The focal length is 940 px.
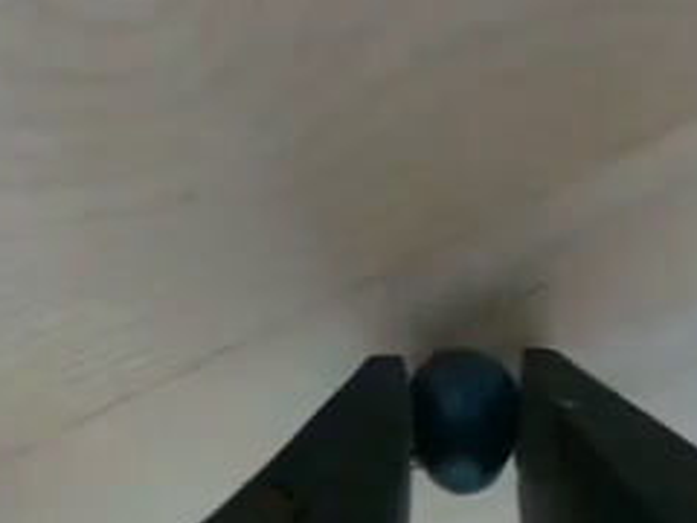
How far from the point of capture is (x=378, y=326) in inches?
4.30

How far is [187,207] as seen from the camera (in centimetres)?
10.4

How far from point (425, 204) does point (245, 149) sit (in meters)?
0.02

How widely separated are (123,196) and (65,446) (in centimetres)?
3.6

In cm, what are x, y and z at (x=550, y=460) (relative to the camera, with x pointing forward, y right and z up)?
(7.5, 1.6, -1.6)

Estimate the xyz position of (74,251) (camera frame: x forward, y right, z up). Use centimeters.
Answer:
(10.7, -3.1, 0.1)

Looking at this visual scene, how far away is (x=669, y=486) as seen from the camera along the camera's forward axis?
0.231 feet

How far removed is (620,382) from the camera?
4.36 inches

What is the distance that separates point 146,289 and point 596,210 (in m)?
0.05

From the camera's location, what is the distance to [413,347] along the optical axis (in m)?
0.11

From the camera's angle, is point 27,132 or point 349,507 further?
point 27,132

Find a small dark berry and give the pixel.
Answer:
[463, 419]

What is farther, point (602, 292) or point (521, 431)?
point (602, 292)

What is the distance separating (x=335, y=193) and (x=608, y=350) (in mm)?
37

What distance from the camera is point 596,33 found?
9.4 cm

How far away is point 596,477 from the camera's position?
0.235 ft

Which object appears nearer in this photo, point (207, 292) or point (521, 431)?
point (521, 431)

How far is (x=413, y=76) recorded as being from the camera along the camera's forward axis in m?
0.10
